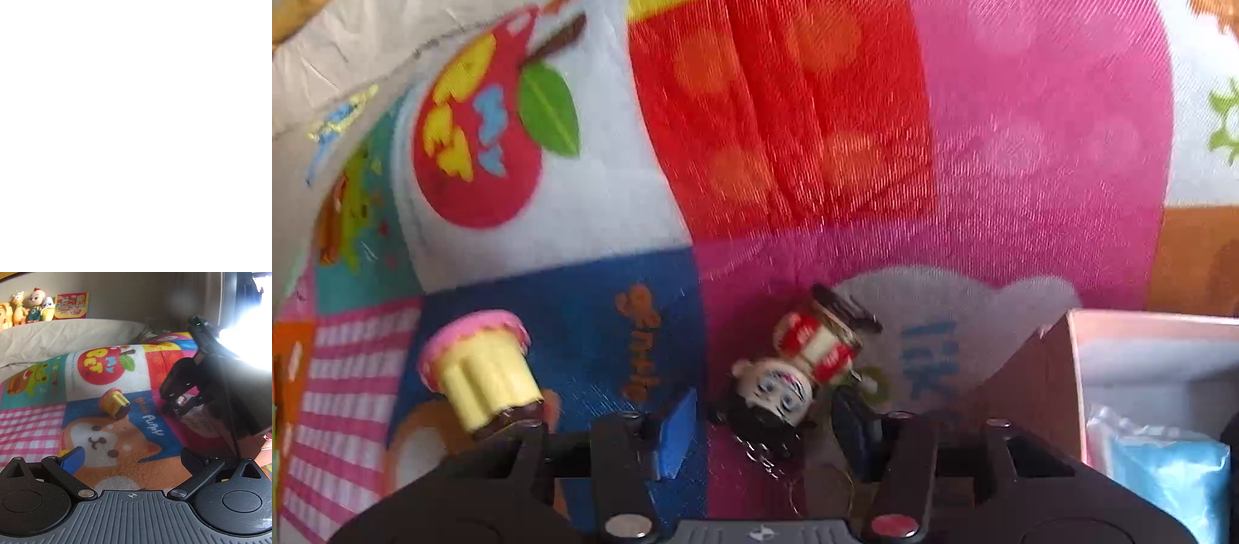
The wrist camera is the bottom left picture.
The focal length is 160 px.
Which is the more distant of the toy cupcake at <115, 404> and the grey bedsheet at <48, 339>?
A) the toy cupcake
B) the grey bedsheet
B
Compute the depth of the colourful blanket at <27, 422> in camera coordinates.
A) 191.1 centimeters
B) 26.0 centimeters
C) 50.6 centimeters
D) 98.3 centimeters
B
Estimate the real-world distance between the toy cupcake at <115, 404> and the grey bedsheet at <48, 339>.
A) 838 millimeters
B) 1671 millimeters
A
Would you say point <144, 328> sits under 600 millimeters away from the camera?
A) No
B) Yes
A
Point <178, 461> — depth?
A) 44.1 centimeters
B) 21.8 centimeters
B
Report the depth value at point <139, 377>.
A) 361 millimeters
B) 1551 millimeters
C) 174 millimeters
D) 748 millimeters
A
